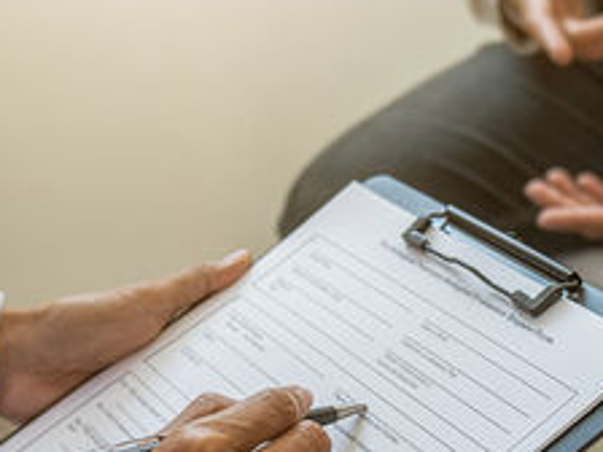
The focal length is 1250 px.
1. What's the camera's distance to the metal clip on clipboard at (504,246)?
The depth is 665 millimetres.
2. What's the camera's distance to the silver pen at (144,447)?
The depth is 612 millimetres.
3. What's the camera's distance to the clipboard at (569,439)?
The depth is 585 millimetres.
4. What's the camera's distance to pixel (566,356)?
The depth is 610 millimetres.
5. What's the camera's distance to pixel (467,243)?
The depth is 677 millimetres.
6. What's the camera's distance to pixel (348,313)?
The depth is 683 millimetres.
